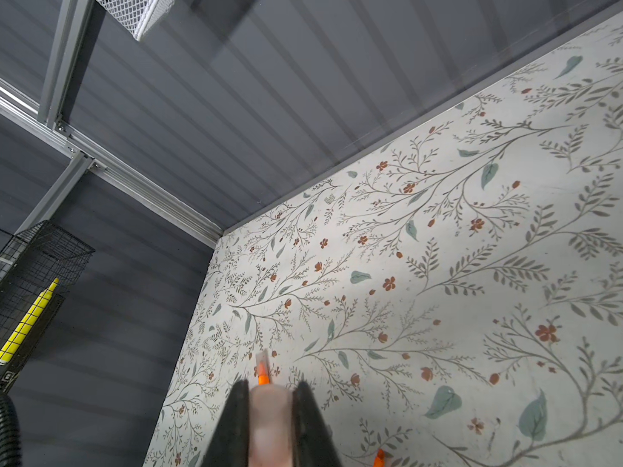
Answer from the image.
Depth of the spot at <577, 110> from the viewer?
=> 32.1 cm.
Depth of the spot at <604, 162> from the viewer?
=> 28.5 cm.
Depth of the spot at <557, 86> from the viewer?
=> 34.8 cm.
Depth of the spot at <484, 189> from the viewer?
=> 34.3 cm.
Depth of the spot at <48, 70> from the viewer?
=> 45.6 cm.
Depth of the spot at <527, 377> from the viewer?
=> 24.2 cm.
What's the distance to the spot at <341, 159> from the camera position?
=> 58.7 cm.
